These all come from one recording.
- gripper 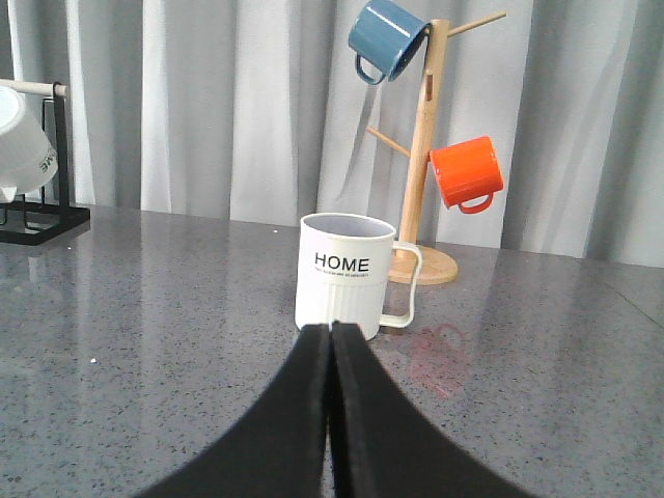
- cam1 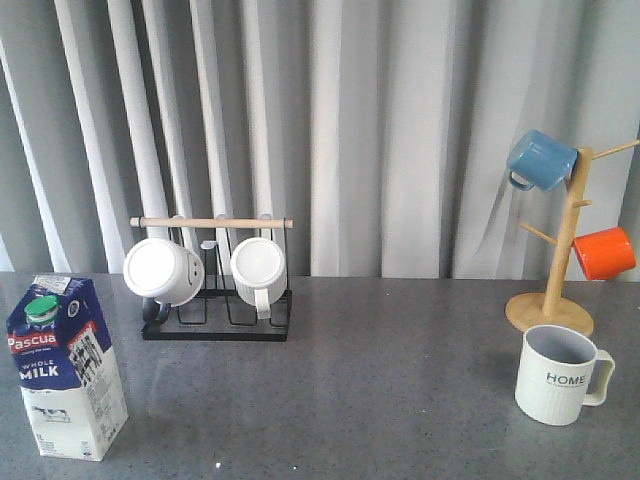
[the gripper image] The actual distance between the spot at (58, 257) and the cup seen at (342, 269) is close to 0.340 meters.
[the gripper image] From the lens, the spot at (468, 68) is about 0.698 meters away.
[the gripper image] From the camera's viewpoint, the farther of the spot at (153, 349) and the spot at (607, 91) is the spot at (607, 91).
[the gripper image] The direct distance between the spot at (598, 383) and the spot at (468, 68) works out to 0.448 meters.
